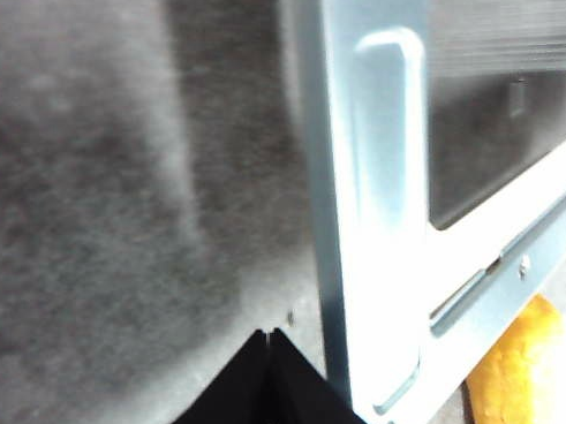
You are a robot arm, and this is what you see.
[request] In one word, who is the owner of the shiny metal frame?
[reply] Unknown
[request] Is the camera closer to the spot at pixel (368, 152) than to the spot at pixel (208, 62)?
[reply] yes
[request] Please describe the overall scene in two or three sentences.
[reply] A pale, shiny metal frame stretches across the right side of the view, over a mottled dark grey surface. A rounded yellow-orange item is partly visible in the lower right corner. Streaks of light are reflected on the dark surface.
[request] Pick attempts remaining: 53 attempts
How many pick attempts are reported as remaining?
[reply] 53 attempts
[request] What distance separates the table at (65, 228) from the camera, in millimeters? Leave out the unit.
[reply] 95
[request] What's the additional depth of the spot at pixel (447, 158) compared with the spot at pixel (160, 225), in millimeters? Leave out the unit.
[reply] 91
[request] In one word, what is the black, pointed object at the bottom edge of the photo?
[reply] Gripper
